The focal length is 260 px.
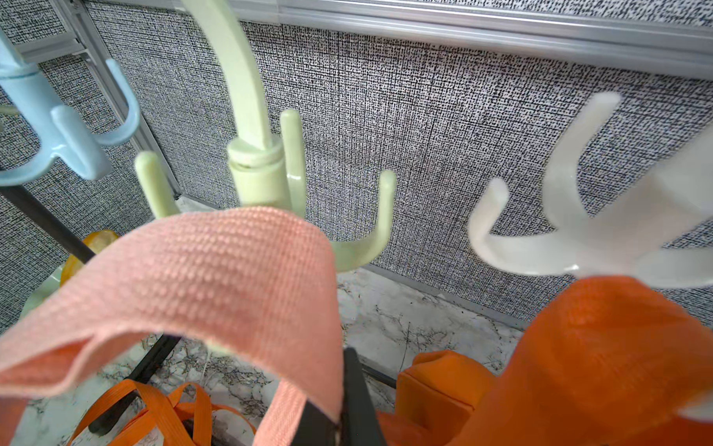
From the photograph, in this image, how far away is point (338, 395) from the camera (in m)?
0.07

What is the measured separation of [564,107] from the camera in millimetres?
326

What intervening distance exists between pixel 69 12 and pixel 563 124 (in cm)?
83.3

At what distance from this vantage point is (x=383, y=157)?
46.5cm

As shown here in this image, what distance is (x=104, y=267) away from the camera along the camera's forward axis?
6.0 centimetres

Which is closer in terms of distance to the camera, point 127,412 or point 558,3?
point 558,3

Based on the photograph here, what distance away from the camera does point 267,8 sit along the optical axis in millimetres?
323

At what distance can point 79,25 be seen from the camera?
461mm

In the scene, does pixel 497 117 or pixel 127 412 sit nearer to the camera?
pixel 497 117

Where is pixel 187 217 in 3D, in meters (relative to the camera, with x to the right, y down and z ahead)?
(-0.048, -0.002, 0.071)

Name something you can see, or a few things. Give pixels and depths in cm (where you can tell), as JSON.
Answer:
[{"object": "strap", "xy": [201, 273]}, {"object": "green hook", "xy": [258, 171], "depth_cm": 7.9}]

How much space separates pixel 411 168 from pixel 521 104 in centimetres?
17.1

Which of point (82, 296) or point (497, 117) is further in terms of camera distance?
point (497, 117)

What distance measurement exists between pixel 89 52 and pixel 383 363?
2.688 feet

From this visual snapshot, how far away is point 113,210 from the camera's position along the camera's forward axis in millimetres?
634

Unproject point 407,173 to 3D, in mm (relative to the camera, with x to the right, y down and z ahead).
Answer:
(87, -82, 469)

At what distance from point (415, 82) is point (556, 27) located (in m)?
0.15

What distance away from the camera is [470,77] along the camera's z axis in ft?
1.11
